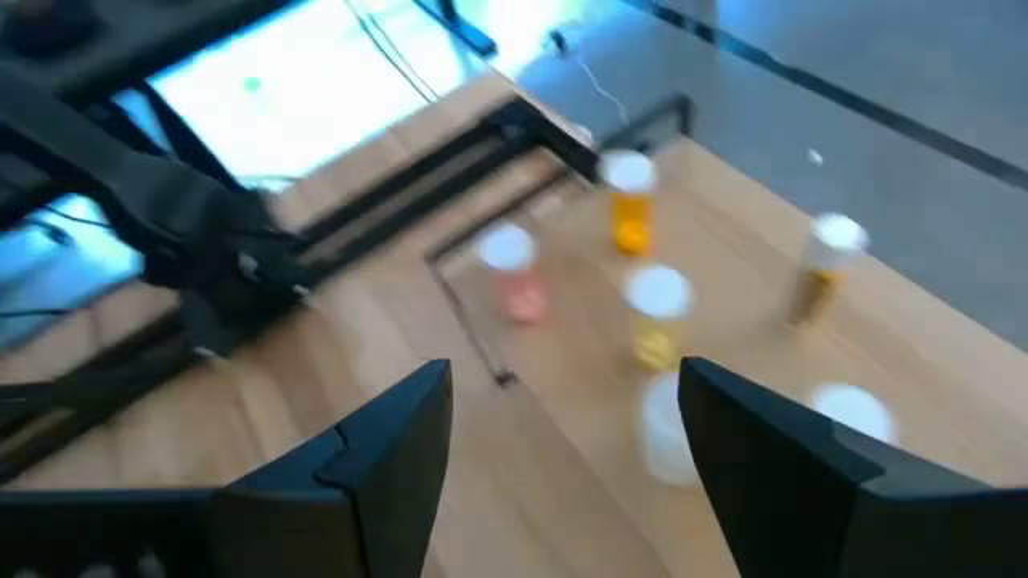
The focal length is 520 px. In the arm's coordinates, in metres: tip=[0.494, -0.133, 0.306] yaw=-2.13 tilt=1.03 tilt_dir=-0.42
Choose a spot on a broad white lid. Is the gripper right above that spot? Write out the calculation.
Broad white lid: at (505, 248)
Going straight down, the gripper lands at: (623, 542)
Gap right in the picture ≈ -0.040 m
Gap up in the picture ≈ 0.122 m
Picture right, in the arm's axes = (cos(yaw), sin(yaw)) = (cos(-2.13), sin(-2.13)) = (-0.531, -0.848)
Picture up, in the arm's axes = (-sin(yaw), cos(yaw)) = (0.848, -0.531)
Move = gap right × picture right + gap up × picture up = -0.040 × (-0.531, -0.848) + 0.122 × (0.848, -0.531) = (0.125, -0.031) m
Goal = tip + move = (0.494, -0.133) + (0.125, -0.031) = (0.619, -0.164) m
Distance to move = √(0.125² + (-0.031)²) = 0.129 m
Lined up (within 0.02 m)? 0.129 ≥ 0.02, so no
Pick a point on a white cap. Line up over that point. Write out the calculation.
White cap: at (659, 289)
Going straight down, the gripper lands at: (623, 542)
Gap right in the picture ≈ 0.030 m
Gap up in the picture ≈ 0.088 m
Picture right, in the arm's axes = (cos(yaw), sin(yaw)) = (cos(-2.13), sin(-2.13)) = (-0.531, -0.848)
Picture up, in the arm's axes = (-sin(yaw), cos(yaw)) = (0.848, -0.531)
Move = gap right × picture right + gap up × picture up = 0.030 × (-0.531, -0.848) + 0.088 × (0.848, -0.531) = (0.059, -0.072) m
Goal = tip + move = (0.494, -0.133) + (0.059, -0.072) = (0.553, -0.205) m
Distance to move = √(0.059² + (-0.072)²) = 0.093 m
Lined up already (within 0.02 m)? 0.093 ≥ 0.02, so no
